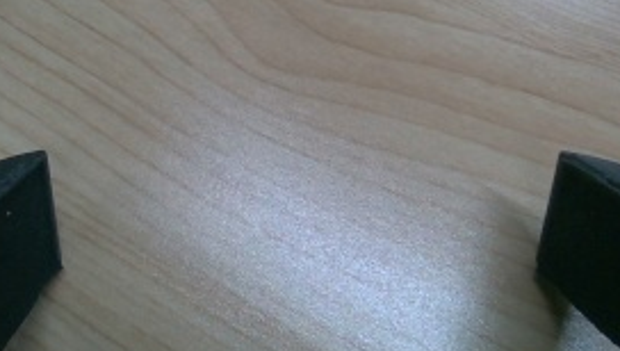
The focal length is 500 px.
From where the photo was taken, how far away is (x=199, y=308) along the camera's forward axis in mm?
100

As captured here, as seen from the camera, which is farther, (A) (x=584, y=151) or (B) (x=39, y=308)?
(A) (x=584, y=151)

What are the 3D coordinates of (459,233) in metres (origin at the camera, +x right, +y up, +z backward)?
(0.031, -0.012, -0.111)

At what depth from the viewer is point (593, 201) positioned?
82mm

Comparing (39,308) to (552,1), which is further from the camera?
(552,1)

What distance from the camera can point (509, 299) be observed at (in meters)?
0.108

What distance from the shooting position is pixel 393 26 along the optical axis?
0.415ft

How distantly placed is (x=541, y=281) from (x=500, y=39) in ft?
0.193

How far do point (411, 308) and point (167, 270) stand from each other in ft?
0.164

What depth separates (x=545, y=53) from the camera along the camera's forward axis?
0.128 m

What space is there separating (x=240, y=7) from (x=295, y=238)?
0.060m

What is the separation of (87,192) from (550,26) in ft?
0.393

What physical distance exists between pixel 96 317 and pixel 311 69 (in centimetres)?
7.3

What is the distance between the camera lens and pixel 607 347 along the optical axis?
0.319 ft

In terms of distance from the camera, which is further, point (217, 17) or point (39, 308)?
point (217, 17)

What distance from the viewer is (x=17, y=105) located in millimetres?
108

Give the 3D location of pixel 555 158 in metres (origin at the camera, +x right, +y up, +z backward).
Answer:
(0.055, 0.004, -0.119)

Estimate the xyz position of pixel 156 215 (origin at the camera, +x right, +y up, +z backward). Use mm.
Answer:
(-33, -9, -104)

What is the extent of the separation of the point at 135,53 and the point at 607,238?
0.102 meters

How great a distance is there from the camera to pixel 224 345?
0.098 metres

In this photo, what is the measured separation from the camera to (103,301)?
9.8 cm
